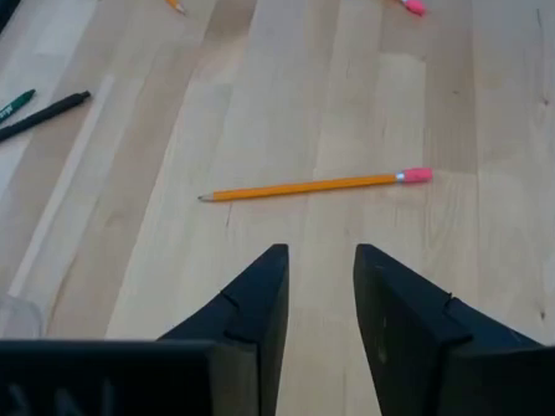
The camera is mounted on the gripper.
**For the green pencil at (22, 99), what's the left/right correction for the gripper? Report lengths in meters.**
0.286 to the left

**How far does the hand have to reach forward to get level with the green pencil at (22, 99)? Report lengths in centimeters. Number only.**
32.6

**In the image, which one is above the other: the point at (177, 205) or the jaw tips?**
the point at (177, 205)

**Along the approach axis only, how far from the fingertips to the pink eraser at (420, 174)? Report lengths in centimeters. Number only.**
23.7

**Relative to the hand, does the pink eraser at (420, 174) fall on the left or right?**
right

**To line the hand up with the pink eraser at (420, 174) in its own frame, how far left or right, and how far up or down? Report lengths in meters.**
0.104 to the right, 0.045 down

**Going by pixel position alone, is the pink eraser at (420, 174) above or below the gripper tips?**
above

